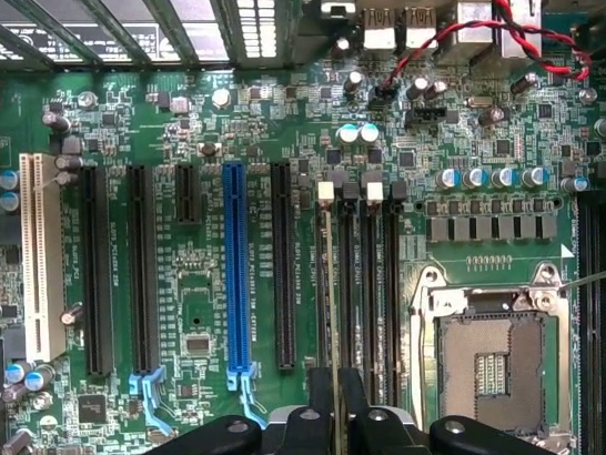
Input: From where this photo was taken, how far away is the white end clips at (326, 188), in centimeters?
Output: 17.9 cm
Input: Depth reading at the CPU socket at (494, 362), in centimeters?
Output: 20.3 cm
Input: What depth would a depth sensor at the camera report for the spot at (21, 407), in centimeters?
Output: 19.3 cm
Input: What's the distance to the spot at (253, 192) from the camera position, in centimeters?
Output: 19.7 cm
Input: Any idea how far the spot at (305, 115) is from the white end clips at (326, 188), in centimeters?
Output: 4.0 cm
Input: The CPU socket at (494, 362) is how far from the spot at (21, 407), in centimeters?
Output: 21.5 cm
Input: I need to know: is the spot at (104, 330) over 9.7 cm from the camera? Yes or no?
Output: yes
Input: I'd like the distance from the camera to the spot at (534, 378). [centimeters]
Output: 20.4 cm
